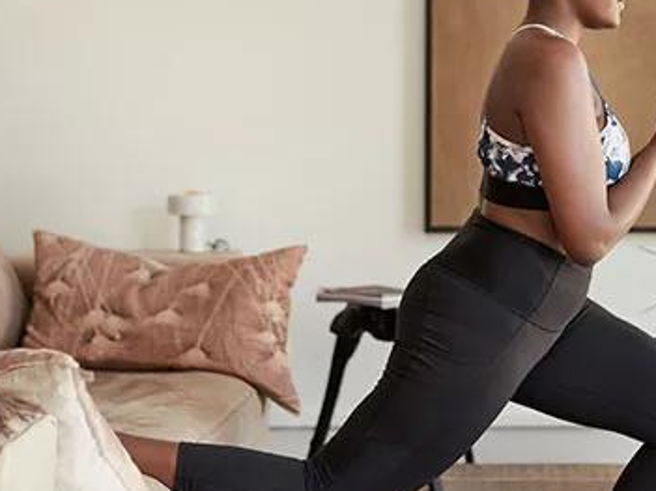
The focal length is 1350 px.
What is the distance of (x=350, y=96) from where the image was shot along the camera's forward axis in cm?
459

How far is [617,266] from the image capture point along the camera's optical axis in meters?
4.59

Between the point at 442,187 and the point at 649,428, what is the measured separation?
2288 mm

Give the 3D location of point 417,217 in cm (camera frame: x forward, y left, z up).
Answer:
(461, -31, 10)

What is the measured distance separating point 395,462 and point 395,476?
0.08 feet

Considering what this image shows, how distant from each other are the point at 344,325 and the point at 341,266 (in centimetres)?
75

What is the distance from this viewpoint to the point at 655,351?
7.67ft

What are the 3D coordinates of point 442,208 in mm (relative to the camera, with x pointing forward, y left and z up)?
(4567, -387, 127)

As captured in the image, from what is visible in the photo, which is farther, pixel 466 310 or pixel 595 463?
pixel 595 463

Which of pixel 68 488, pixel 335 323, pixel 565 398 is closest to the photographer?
pixel 68 488

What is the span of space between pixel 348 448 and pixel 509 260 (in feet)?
1.30

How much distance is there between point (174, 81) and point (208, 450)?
2.62 meters

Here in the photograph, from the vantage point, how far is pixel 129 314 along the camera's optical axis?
11.9 ft

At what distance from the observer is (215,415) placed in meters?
3.13

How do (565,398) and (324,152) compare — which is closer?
(565,398)

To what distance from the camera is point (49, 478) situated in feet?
5.80

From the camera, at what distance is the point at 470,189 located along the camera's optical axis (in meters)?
4.54

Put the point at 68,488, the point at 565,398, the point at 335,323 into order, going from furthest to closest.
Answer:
the point at 335,323, the point at 565,398, the point at 68,488

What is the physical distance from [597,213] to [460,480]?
1937 mm

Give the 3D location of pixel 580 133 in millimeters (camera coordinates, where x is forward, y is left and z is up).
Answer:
(2108, -400, 178)

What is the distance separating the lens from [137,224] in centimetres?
468

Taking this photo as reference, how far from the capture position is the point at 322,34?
4.58 m

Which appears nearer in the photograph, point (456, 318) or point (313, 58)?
point (456, 318)
